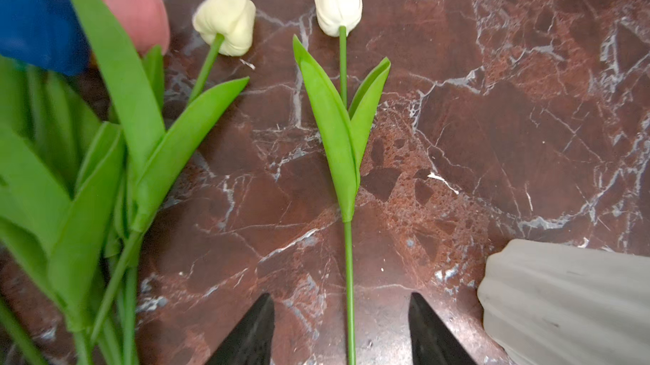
If you cut the photo in half but wanted to keep the white vase, which half would you throw away, right or left? Answer: left
To separate the white vase from the gripper, is it good advice to move the white vase toward the camera image's left? Answer: no
